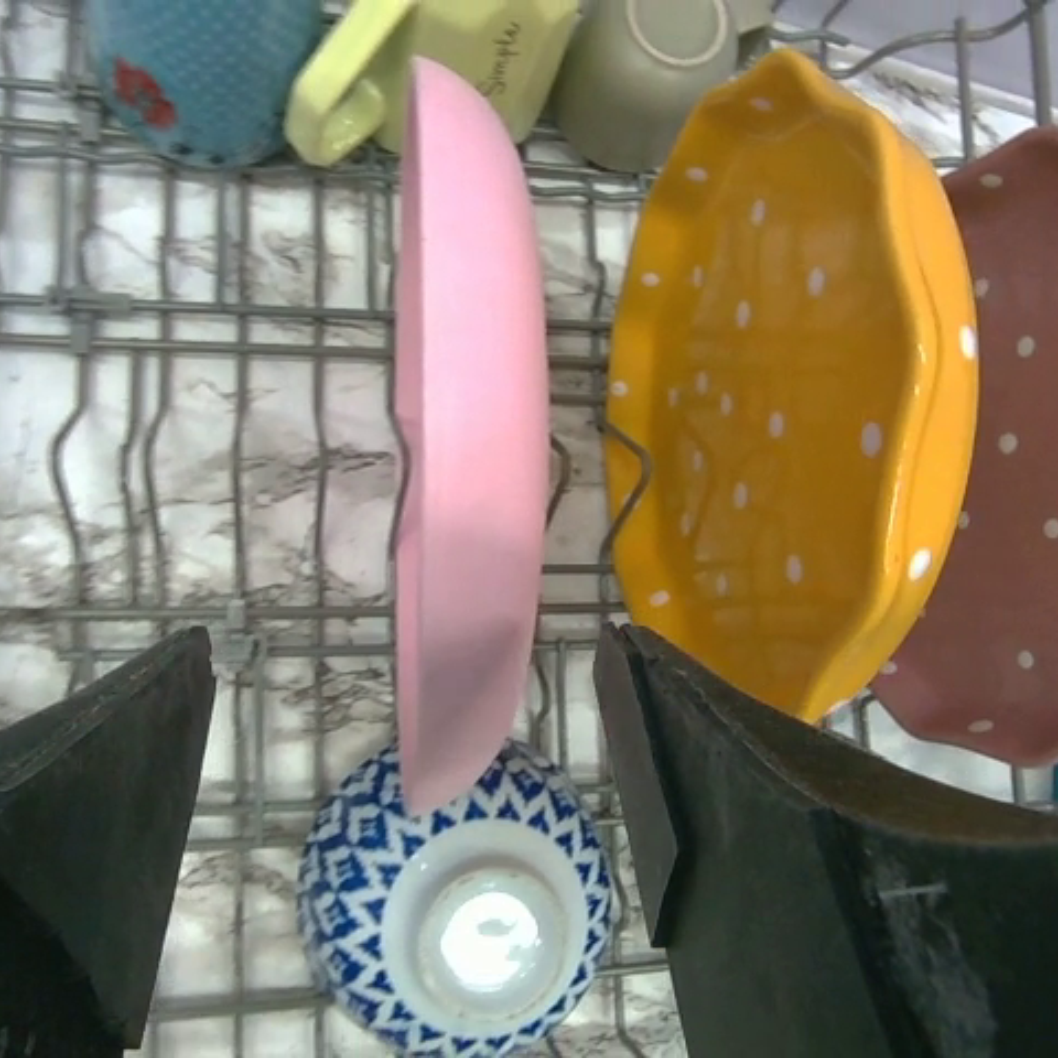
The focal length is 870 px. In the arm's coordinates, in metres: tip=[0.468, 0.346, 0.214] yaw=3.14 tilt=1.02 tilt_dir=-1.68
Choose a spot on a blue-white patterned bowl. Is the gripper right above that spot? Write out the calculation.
Blue-white patterned bowl: pixel (455, 924)
Spot straight below the gripper: (352, 657)
Gap right in the image ≈ 0.029 m
Gap up in the image ≈ -0.083 m
Image right, in the arm's axes = (cos(yaw), sin(yaw)) = (cos(3.14), sin(3.14)) = (-1.000, 0.002)
Image up, in the arm's axes = (-sin(yaw), cos(yaw)) = (-0.002, -1.000)
Move = gap right × image right + gap up × image up = 0.029 × (-1.000, 0.002) + (-0.083) × (-0.002, -1.000) = (-0.029, 0.083) m
Goal = tip + move = (0.468, 0.346) + (-0.029, 0.083) = (0.439, 0.429) m
Distance to move = √((-0.029)² + 0.083²) = 0.088 m
Lined up (within 0.02 m)? 0.088 ≥ 0.02, so no
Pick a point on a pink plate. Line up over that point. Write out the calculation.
Pink plate: pixel (470, 314)
Spot straight below the gripper: (352, 657)
Gap right in the image ≈ 0.012 m
Gap up in the image ≈ 0.061 m
Image right, in the arm's axes = (cos(yaw), sin(yaw)) = (cos(3.14), sin(3.14)) = (-1.000, 0.002)
Image up, in the arm's axes = (-sin(yaw), cos(yaw)) = (-0.002, -1.000)
Move = gap right × image right + gap up × image up = 0.012 × (-1.000, 0.002) + 0.061 × (-0.002, -1.000) = (-0.012, -0.061) m
Goal = tip + move = (0.468, 0.346) + (-0.012, -0.061) = (0.456, 0.285) m
Distance to move = √((-0.012)² + (-0.061)²) = 0.062 m
Already lined up (within 0.02 m)? 0.062 ≥ 0.02, so no
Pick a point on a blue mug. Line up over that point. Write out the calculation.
Blue mug: pixel (197, 76)
Spot straight below the gripper: (352, 657)
Gap right in the image ≈ -0.055 m
Gap up in the image ≈ 0.190 m
Image right, in the arm's axes = (cos(yaw), sin(yaw)) = (cos(3.14), sin(3.14)) = (-1.000, 0.002)
Image up, in the arm's axes = (-sin(yaw), cos(yaw)) = (-0.002, -1.000)
Move = gap right × image right + gap up × image up = -0.055 × (-1.000, 0.002) + 0.190 × (-0.002, -1.000) = (0.055, -0.190) m
Goal = tip + move = (0.468, 0.346) + (0.055, -0.190) = (0.523, 0.156) m
Distance to move = √(0.055² + (-0.190)²) = 0.198 m
Already lined up (within 0.02 m)? 0.198 ≥ 0.02, so no
